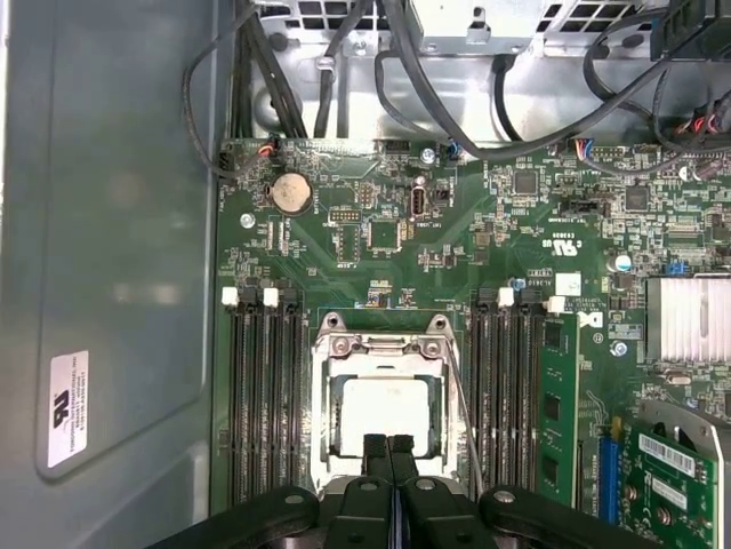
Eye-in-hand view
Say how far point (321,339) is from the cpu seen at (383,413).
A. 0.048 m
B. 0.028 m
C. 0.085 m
A
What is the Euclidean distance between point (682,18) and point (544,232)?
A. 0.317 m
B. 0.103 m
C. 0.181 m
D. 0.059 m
B
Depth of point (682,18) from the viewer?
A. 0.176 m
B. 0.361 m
A
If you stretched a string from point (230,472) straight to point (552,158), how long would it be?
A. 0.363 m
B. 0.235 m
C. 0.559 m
B
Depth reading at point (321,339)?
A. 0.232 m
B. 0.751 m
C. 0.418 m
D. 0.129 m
A
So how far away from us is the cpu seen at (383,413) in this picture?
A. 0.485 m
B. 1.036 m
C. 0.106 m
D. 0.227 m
D
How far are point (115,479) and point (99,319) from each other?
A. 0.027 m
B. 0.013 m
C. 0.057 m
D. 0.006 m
C
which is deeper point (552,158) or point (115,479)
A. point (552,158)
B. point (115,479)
A
